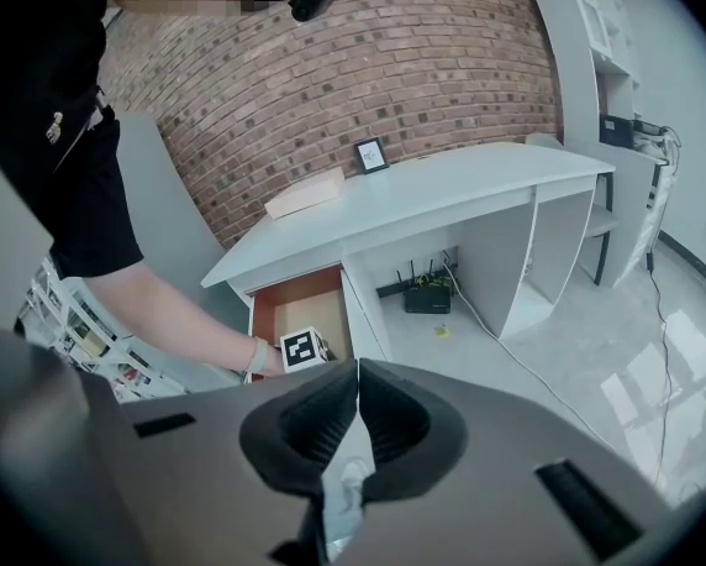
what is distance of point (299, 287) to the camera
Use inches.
21.0 inches
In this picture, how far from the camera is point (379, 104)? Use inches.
22.8 inches
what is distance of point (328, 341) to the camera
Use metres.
0.494 metres
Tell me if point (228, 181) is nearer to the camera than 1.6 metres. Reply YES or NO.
YES
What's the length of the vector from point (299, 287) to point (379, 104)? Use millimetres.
792 millimetres
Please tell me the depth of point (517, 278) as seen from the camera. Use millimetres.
497 millimetres
